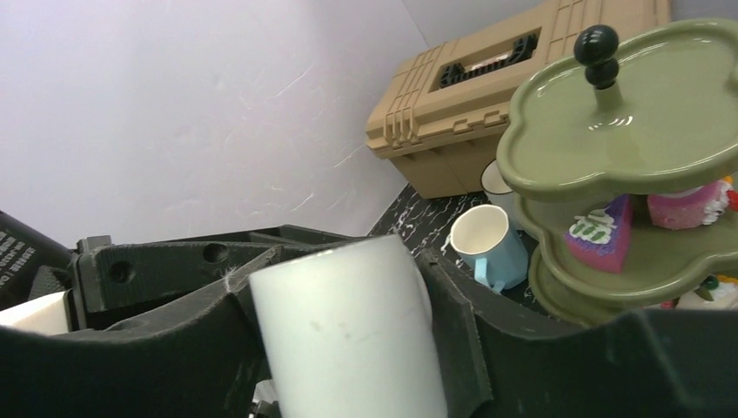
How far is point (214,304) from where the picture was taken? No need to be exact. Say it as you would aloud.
nine centimetres

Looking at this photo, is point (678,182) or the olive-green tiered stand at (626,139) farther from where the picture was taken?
the olive-green tiered stand at (626,139)

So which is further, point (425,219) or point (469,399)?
point (425,219)

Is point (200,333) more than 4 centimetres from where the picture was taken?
yes

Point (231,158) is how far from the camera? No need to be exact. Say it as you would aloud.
sixty-nine centimetres

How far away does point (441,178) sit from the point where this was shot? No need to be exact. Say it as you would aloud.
sixty-nine centimetres

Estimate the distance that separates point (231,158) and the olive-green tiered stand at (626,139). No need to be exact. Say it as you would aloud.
sixty-one centimetres

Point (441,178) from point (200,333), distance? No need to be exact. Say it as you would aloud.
sixty-four centimetres

